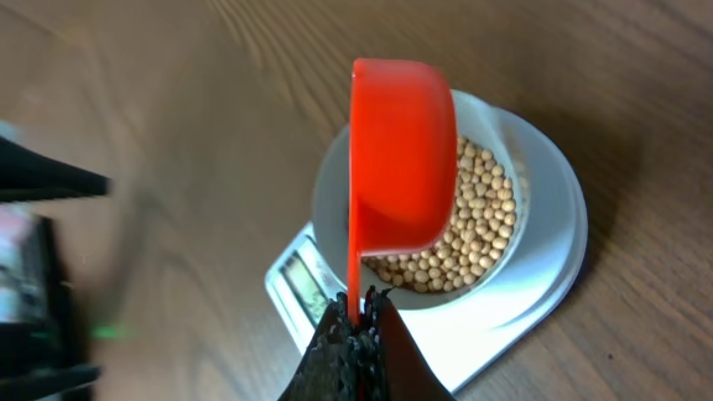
1. If I'm looking through this camera, how far away is pixel (478, 92) in centimetres?
Relative to the camera, pixel (478, 92) sits at a depth of 29 cm.
2. What's the range from the camera to pixel (73, 340) in centimetres?
The estimated depth of pixel (73, 340) from the camera is 46 cm.
3. How far away does pixel (556, 275) sit from the point where this was shot in centimetres?
The picture puts pixel (556, 275) at a depth of 21 cm.
4. Estimate the distance between the camera and pixel (255, 185). [centimetres]
The depth of pixel (255, 185) is 38 cm.
5. How far is pixel (73, 340) away from pixel (367, 280) in centimetres?
Straight-line distance, pixel (73, 340) to pixel (367, 280): 42 cm.
6. how far is it pixel (478, 92) to pixel (556, 275)
[centimetres]
A straight line from pixel (478, 92) to pixel (556, 275) would be 15 cm long.
7. Straight-line distance, pixel (301, 333) to pixel (255, 185) in centimetres?
Measured point to point, pixel (301, 333) and pixel (255, 185) are 15 cm apart.
8. Pixel (26, 116) closer than pixel (367, 280)? Write 1 for yes and 0 for no.
0
